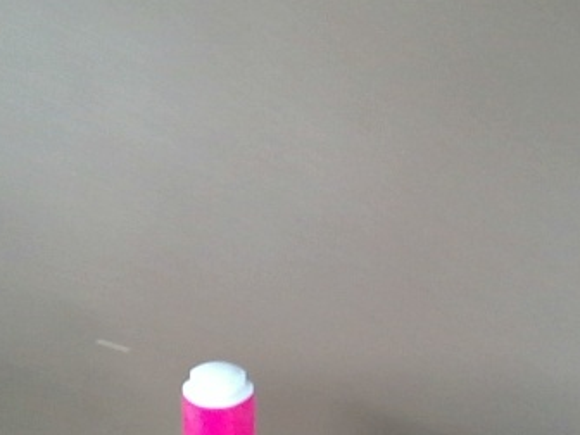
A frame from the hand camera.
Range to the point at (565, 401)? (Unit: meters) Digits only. 0.250
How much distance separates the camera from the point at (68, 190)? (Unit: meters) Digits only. 0.267
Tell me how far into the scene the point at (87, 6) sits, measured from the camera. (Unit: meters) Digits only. 0.271
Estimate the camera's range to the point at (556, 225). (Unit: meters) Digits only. 0.254
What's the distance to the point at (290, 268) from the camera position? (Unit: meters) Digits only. 0.260
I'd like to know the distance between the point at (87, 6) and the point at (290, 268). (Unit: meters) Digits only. 0.132
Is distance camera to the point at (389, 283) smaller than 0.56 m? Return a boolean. True
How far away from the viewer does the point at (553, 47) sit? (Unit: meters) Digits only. 0.258
